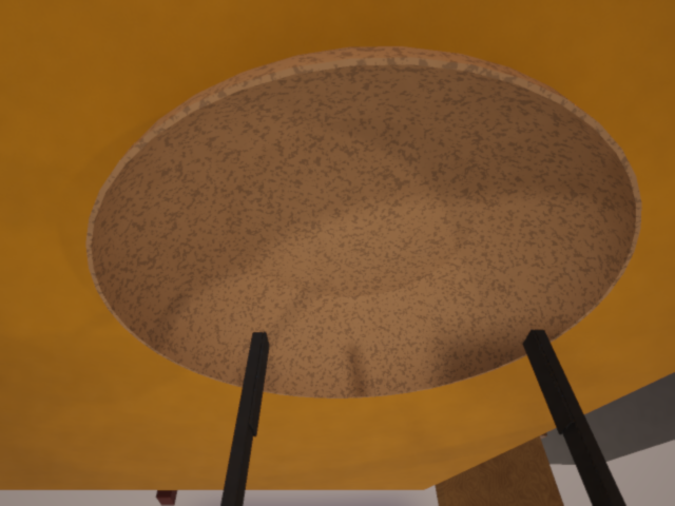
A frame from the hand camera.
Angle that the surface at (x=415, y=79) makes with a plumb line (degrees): 48°
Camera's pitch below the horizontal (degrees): 40°
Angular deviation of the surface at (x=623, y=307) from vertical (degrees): 90°
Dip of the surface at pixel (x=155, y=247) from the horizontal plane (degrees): 47°
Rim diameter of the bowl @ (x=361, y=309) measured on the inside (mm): 206 mm
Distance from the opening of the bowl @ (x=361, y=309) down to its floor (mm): 48 mm
